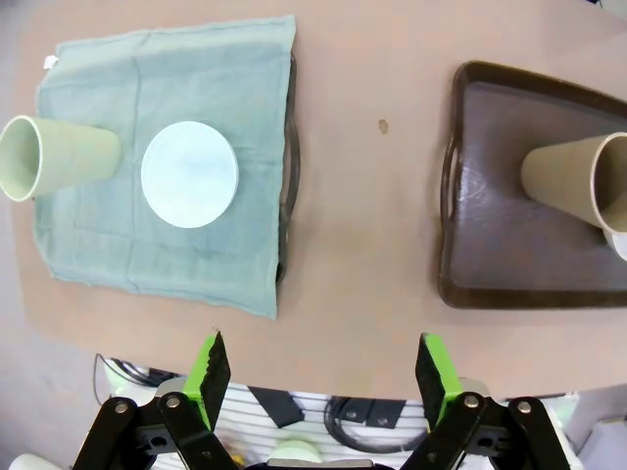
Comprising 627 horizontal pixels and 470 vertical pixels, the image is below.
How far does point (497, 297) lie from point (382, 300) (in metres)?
0.142

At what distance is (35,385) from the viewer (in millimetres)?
1589

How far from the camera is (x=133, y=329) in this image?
505 millimetres

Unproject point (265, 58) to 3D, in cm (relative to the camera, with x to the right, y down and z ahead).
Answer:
(-4.4, -21.1, 36.2)

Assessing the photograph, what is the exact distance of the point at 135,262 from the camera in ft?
1.462

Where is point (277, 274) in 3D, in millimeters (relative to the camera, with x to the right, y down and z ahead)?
(-33, 35, 431)

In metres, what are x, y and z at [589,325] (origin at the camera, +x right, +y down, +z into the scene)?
(0.383, 0.107, 0.363)

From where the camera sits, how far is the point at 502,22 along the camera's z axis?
1.019 ft

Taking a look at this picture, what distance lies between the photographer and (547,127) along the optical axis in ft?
1.074

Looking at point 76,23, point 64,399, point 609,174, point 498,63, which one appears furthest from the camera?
point 64,399

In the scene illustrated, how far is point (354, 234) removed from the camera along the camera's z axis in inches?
16.09

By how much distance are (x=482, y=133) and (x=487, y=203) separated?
0.079 meters

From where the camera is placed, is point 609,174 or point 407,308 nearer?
point 609,174

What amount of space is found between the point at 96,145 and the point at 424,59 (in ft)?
1.258

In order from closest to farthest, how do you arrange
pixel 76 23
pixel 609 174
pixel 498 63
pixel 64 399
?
1. pixel 609 174
2. pixel 498 63
3. pixel 76 23
4. pixel 64 399

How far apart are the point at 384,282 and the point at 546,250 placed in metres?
0.204

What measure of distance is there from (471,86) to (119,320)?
0.590m

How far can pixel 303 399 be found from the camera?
0.533 m

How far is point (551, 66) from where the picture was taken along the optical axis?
12.12 inches

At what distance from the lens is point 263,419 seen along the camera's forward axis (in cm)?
57.3

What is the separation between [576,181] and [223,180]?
13.63 inches

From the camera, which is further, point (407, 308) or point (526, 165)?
point (407, 308)
